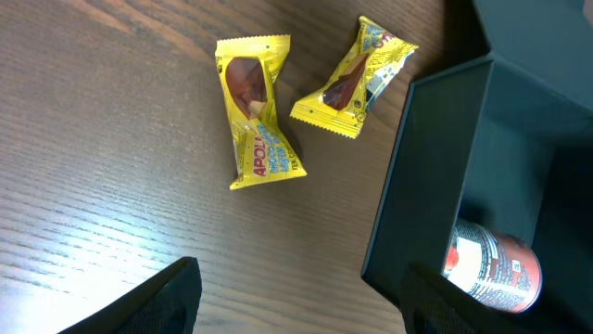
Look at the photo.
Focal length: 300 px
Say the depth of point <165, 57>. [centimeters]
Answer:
21.1 centimeters
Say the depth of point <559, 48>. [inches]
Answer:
9.7 inches
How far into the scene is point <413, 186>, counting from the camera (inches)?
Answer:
9.3 inches
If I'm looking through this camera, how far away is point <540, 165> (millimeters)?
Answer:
322 millimeters
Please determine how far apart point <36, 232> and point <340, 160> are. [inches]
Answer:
8.6 inches
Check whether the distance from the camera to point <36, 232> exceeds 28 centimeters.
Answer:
No
